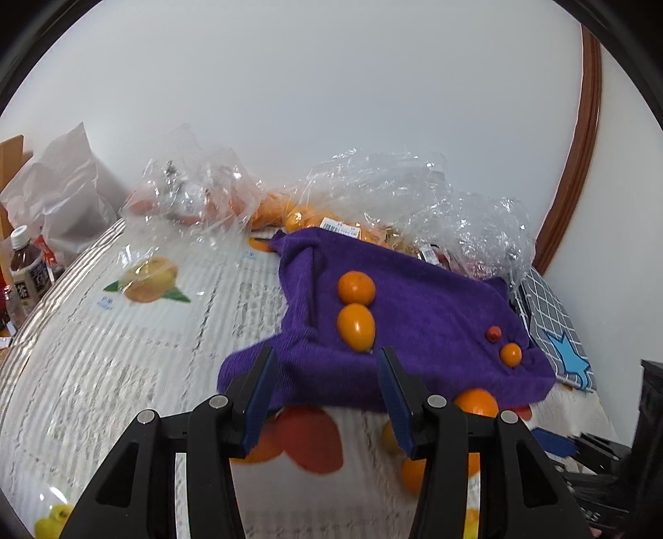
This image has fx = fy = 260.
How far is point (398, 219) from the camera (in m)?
0.411
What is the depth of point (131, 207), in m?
0.181
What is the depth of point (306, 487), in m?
0.112
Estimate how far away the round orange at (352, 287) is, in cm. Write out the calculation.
Physical span: about 3.9 cm
Edges: (337, 286), (375, 289)
Span in pixels = sqrt((375 - 337)^2 + (289 - 286)^2) = 38 px
Depth = focal length * physical span / span in pixels = 260 * 3.9 / 38 = 26.7 cm
